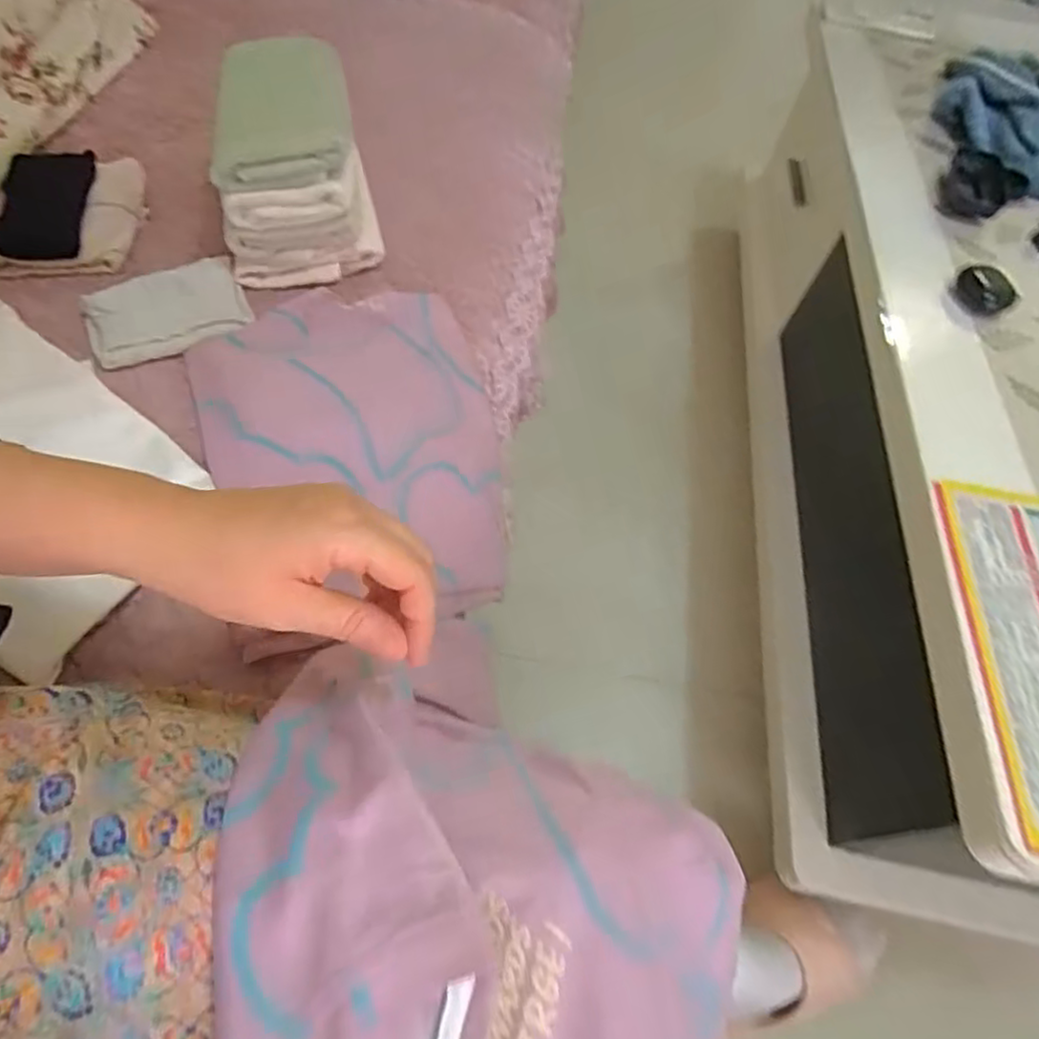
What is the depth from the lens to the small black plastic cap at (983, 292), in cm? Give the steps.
Edges: (949, 292), (1017, 292)
Real span across the view ≈ 6.7 cm
Span in the image = 1017 - 949 = 68 px
Focal length ≈ 670 px
Depth = focal length · real span / span in the image = 670 · 6.7 / 68 = 66.0 cm
